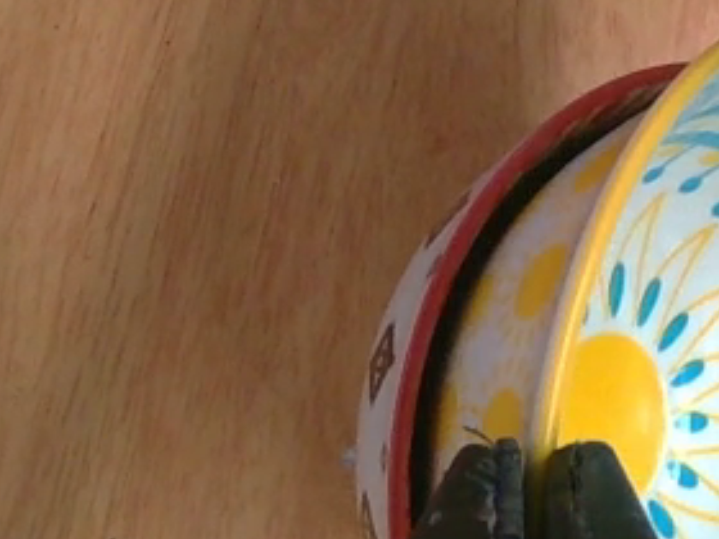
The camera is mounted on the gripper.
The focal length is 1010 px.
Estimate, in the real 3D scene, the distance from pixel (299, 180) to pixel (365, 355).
4.1 centimetres
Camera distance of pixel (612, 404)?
16.3 centimetres
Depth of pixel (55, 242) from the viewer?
22.2 centimetres
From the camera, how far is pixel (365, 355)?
22.4 centimetres
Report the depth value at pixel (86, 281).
22.2 centimetres
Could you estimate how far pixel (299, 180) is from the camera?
22.6 centimetres
